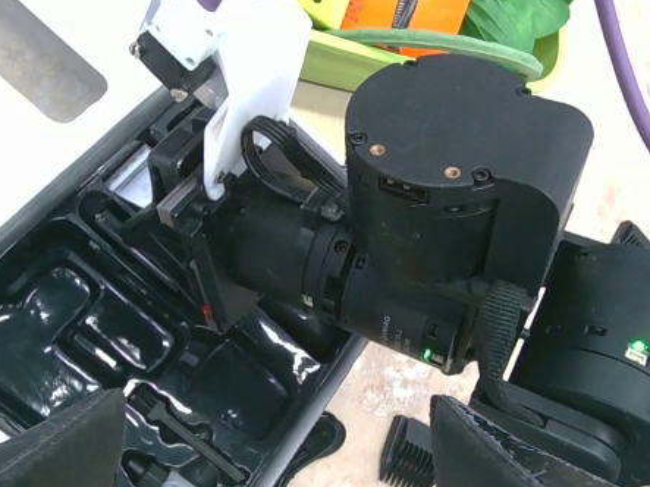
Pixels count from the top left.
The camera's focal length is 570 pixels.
Query: Imagine someone sliding the comb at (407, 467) over to the black moulded tray at (60, 310). Right or left, in the image?
Result: Left
Query: Picture-wise, does getting the comb to the black moulded tray at (60, 310) require moving it down or up?
Result: Up
